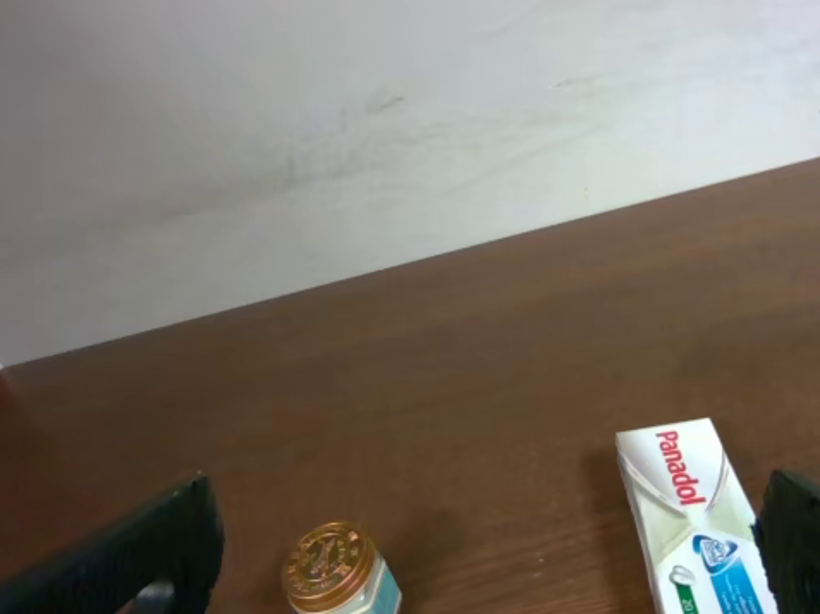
> Must the jaws be moved left so they line up with the small gold-lidded jar? Write 1 for yes and 0 for no.
1
> What lateral offset do the fingertips have to make up to be aligned with the white Panadol box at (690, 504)? No need to be exact. Reply in plain English.
That's 0.09 m to the right.
> Up or down relative to the camera picture to get the arm pointing at the white Panadol box? Reply in plain English.
Looks like down.
> how far is the small gold-lidded jar off the gripper line vertically in the hand cam
No need to be exact. Reply in plain English.
0.13 m down relative to the gripper axis.
